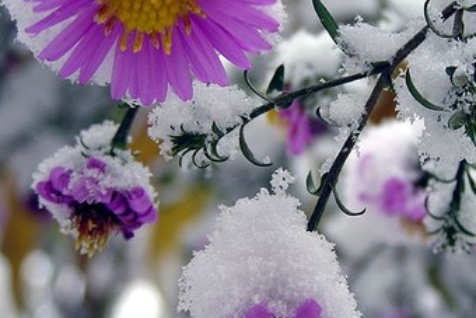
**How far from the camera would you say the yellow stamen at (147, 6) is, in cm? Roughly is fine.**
around 17 cm

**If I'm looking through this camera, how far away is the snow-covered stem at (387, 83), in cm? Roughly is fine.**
around 17 cm

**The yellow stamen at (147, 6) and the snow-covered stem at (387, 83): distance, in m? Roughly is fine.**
around 0.03 m

